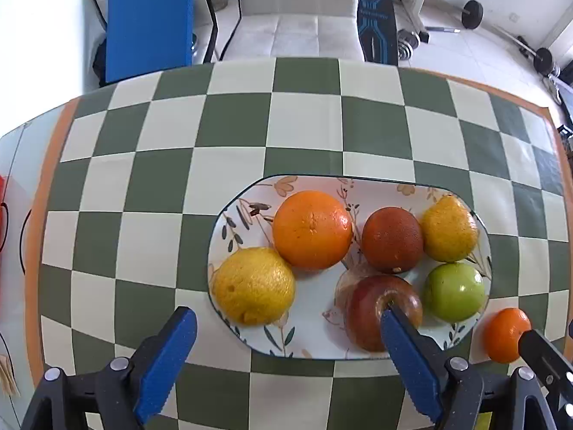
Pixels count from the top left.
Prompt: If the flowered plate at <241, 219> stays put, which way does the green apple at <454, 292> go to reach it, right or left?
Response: left

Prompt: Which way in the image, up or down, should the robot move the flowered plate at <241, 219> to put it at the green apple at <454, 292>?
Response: down

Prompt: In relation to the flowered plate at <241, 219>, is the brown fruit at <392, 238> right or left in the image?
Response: right

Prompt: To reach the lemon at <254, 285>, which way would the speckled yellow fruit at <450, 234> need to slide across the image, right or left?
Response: left

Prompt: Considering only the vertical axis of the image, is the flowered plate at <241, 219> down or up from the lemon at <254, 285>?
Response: up

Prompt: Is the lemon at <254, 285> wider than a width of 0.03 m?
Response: yes

